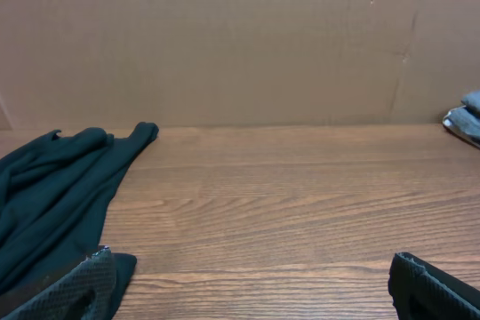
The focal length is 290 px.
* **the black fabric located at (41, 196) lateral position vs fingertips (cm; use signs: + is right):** -28.4
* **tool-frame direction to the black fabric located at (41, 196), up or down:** down
